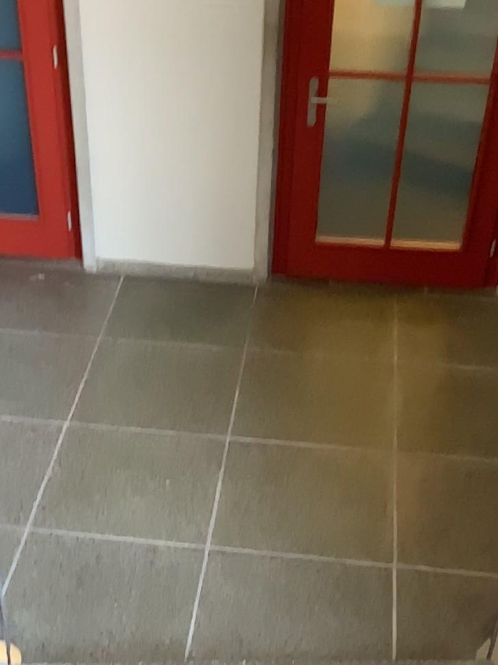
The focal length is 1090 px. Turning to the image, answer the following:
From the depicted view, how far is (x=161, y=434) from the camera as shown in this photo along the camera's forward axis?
15.6 feet

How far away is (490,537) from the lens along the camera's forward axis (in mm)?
4252

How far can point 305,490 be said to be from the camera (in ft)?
14.7

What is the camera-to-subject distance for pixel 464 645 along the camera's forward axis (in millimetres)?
3889

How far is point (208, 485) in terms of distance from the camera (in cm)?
449

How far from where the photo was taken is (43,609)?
3.88 m

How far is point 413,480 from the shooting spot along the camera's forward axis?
4497mm

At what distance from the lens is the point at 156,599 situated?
3957 millimetres
